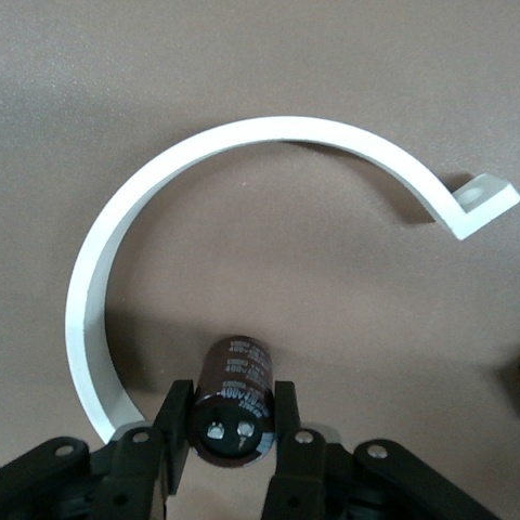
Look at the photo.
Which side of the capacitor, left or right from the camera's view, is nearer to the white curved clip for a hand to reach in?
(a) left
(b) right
(a) left
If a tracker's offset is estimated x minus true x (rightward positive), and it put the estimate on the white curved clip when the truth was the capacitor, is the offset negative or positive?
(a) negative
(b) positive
(a) negative
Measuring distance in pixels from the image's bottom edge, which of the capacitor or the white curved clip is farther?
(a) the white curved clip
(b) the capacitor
(a) the white curved clip
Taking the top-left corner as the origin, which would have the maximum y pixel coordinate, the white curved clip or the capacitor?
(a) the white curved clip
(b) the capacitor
(b) the capacitor
